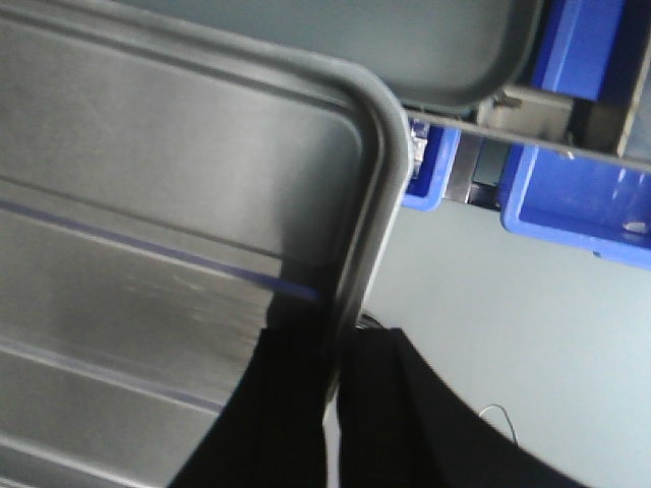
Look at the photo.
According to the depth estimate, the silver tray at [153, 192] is 5.3 in from the camera.
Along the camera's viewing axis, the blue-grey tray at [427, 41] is 9.1 in out.
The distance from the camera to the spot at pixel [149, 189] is 5.3 in.
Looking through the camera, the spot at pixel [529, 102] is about 9.6 in away.
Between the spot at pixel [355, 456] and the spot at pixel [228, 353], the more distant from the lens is the spot at pixel [228, 353].
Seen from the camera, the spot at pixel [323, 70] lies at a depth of 4.0 in.
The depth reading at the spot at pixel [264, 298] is 5.5 in.
